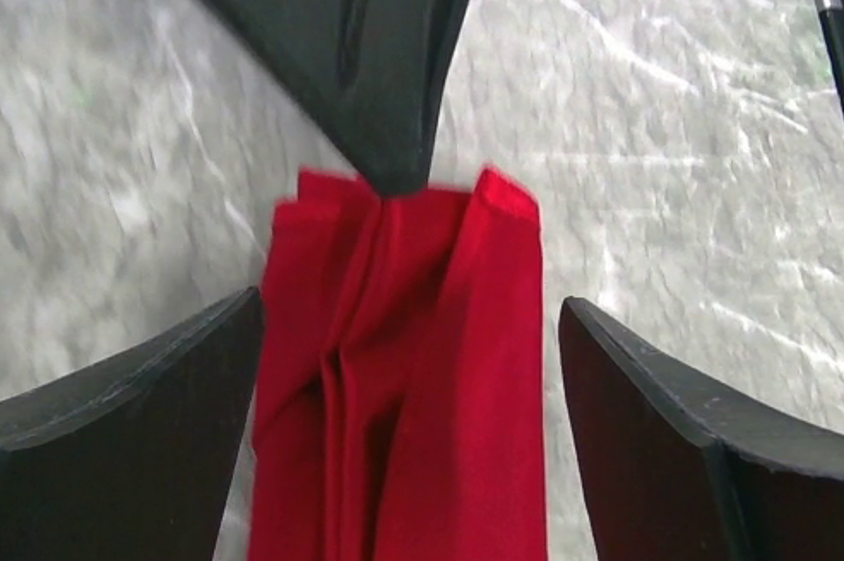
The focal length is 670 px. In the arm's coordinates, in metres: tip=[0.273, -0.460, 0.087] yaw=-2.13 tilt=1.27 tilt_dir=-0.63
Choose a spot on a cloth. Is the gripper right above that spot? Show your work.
Cloth: at (398, 433)
Going straight down, the gripper lands at: (374, 359)
Offset right in the image ≈ 0.007 m
Offset up in the image ≈ -0.021 m
Image right, in the arm's axes = (cos(yaw), sin(yaw)) = (cos(-2.13), sin(-2.13)) = (-0.531, -0.848)
Image up, in the arm's axes = (-sin(yaw), cos(yaw)) = (0.848, -0.531)
Move = offset right × image right + offset up × image up = 0.007 × (-0.531, -0.848) + (-0.021) × (0.848, -0.531) = (-0.022, 0.005) m
Goal = tip + move = (0.273, -0.460) + (-0.022, 0.005) = (0.251, -0.455) m
Distance to move = √((-0.022)² + 0.005²) = 0.023 m
Lined up (within 0.02 m)? 0.023 ≥ 0.02, so no
